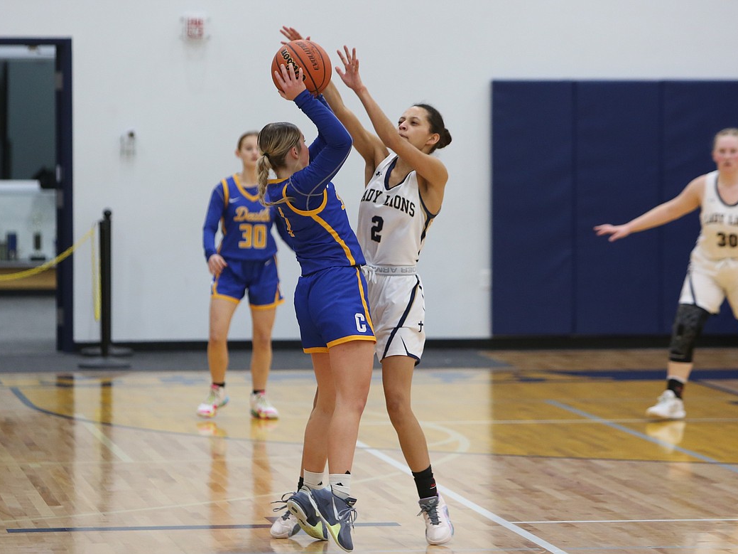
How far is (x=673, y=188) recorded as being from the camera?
2152 cm

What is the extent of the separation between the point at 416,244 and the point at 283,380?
8757 millimetres

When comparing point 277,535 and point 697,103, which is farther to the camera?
point 697,103

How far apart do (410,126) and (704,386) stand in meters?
8.99

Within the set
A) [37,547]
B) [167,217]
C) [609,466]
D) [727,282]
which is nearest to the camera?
[37,547]

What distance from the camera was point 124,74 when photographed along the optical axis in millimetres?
20265

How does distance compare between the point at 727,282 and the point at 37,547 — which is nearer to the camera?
the point at 37,547

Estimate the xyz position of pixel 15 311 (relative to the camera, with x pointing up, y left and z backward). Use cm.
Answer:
(-42, 433, -2747)

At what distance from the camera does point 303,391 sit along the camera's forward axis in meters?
16.4

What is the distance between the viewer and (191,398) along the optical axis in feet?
51.4

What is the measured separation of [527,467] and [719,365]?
8520mm

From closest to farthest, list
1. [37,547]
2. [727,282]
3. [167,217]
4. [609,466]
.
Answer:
[37,547]
[609,466]
[727,282]
[167,217]

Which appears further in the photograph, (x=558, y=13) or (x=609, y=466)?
(x=558, y=13)

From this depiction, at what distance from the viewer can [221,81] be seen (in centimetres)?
2055

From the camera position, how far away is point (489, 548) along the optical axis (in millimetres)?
8402

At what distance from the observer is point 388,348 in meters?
8.49

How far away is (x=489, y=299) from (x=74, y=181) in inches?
163

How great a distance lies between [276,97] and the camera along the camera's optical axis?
20557 millimetres

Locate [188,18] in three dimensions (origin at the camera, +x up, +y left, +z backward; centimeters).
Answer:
(233, 163, -2028)

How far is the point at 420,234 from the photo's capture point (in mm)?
8892

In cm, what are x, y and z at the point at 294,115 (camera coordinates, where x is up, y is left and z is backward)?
(147, 68, -2042)

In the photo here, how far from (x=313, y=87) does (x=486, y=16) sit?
13250 millimetres

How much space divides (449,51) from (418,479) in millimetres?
12915
